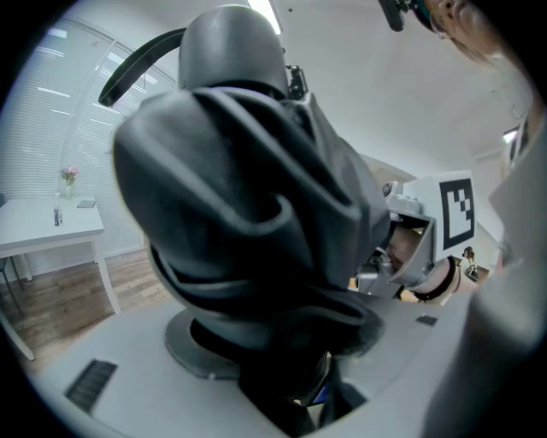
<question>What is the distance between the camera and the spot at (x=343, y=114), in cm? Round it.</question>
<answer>159 centimetres</answer>
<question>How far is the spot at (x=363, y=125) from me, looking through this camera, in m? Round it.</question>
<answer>1.54 metres</answer>
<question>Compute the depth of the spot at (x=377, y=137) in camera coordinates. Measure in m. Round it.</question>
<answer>1.52 metres</answer>
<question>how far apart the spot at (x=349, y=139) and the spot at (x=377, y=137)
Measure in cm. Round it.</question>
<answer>48 centimetres</answer>
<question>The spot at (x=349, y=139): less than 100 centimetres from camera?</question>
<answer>no</answer>
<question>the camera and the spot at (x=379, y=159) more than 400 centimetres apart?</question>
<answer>no</answer>
